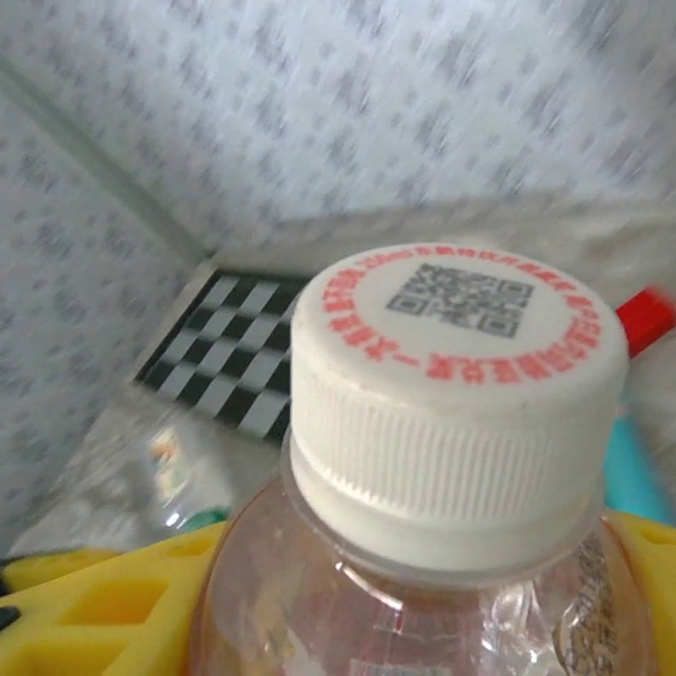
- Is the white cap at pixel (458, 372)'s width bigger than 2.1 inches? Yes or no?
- no
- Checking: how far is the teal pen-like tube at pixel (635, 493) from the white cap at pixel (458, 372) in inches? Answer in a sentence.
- Going straight from the teal pen-like tube at pixel (635, 493) to the white cap at pixel (458, 372) covers 12 inches.
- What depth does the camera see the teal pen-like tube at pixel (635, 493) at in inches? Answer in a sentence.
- The camera's distance to the teal pen-like tube at pixel (635, 493) comes out to 13 inches.
